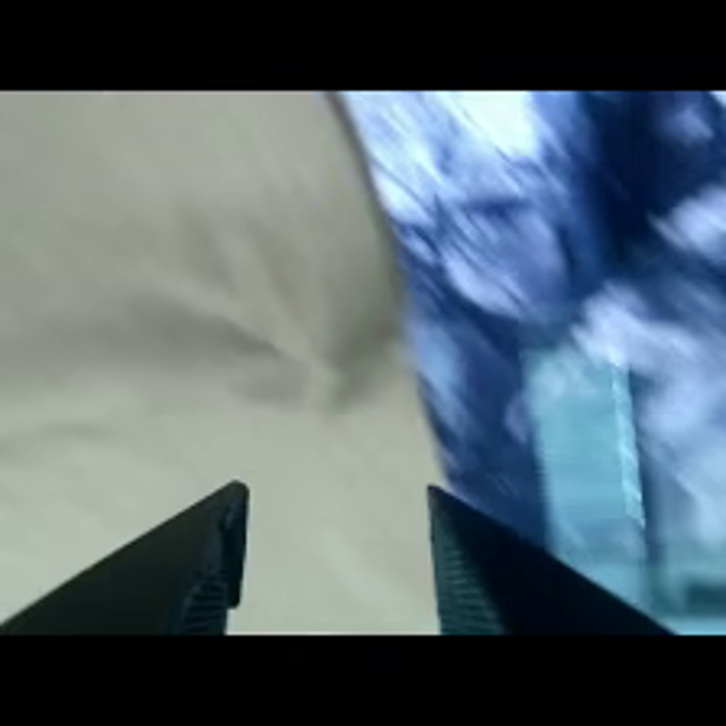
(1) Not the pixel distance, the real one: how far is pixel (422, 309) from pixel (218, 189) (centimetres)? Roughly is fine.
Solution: 7
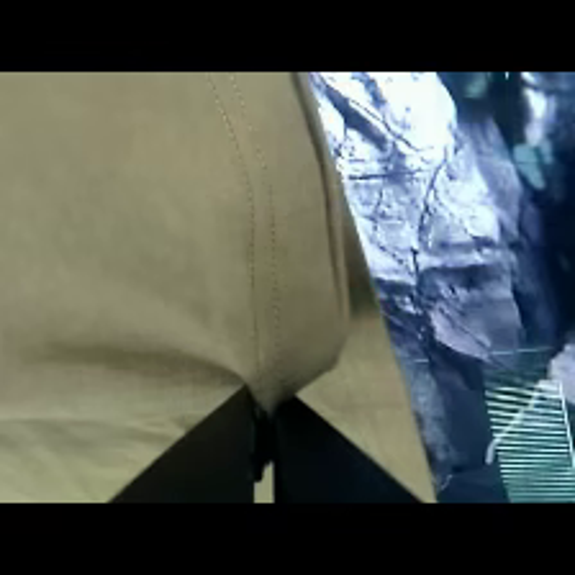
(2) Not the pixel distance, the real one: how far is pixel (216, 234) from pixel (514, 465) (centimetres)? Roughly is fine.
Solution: 15
